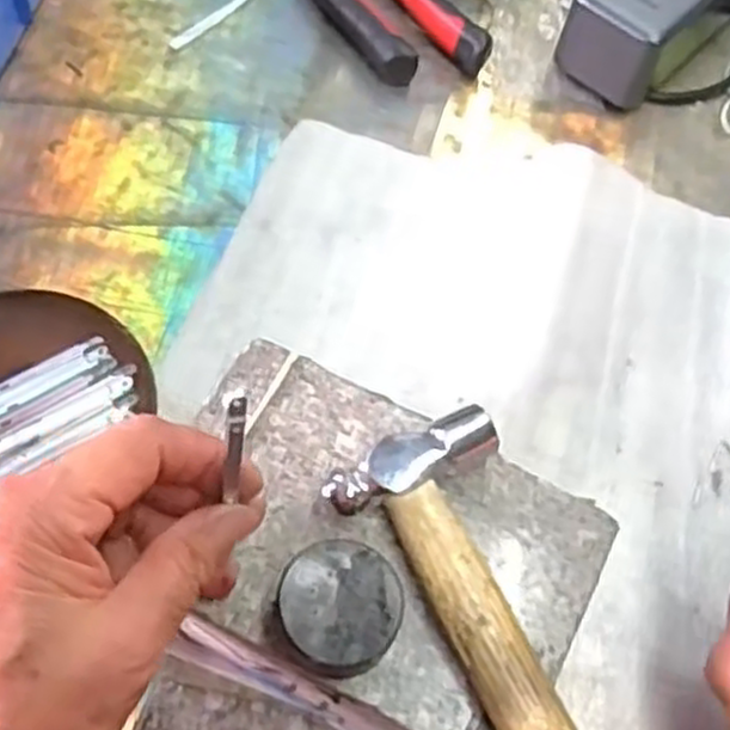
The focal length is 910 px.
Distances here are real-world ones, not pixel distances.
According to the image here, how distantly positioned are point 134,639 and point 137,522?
52 mm

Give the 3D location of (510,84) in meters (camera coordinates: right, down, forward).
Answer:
(0.078, -0.151, 0.486)

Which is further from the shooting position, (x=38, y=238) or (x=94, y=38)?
(x=94, y=38)

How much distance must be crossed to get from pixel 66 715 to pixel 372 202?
0.287 m

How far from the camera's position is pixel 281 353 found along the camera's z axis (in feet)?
1.108

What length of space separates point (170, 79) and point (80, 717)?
347mm

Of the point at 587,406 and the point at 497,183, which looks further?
the point at 497,183

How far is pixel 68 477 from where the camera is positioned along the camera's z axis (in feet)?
0.756

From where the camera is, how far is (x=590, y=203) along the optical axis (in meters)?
0.420

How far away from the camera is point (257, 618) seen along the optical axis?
0.963 ft

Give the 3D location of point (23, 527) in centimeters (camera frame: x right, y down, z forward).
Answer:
(-8.4, 4.0, 22.1)

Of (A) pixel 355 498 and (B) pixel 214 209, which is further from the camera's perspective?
(B) pixel 214 209

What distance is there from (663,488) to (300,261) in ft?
0.620

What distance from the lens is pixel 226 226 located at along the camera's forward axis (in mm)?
432

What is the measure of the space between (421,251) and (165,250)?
0.122m

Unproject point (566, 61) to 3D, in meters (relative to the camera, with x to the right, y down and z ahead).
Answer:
(0.108, -0.163, 0.486)

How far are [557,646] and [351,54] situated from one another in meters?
0.331

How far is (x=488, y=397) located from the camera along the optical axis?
394 mm

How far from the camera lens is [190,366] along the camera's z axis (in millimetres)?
396

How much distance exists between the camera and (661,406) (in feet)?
1.340

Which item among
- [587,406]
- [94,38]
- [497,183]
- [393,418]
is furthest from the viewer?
[94,38]

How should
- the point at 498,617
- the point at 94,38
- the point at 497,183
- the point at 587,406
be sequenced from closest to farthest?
1. the point at 498,617
2. the point at 587,406
3. the point at 497,183
4. the point at 94,38

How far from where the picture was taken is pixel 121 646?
0.230m
